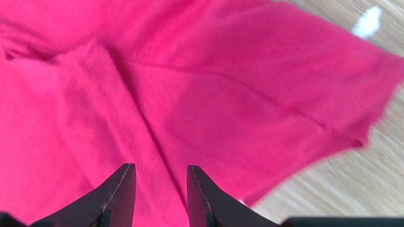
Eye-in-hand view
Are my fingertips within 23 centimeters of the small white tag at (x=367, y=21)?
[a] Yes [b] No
[a]
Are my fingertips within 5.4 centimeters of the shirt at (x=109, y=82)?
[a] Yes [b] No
[b]
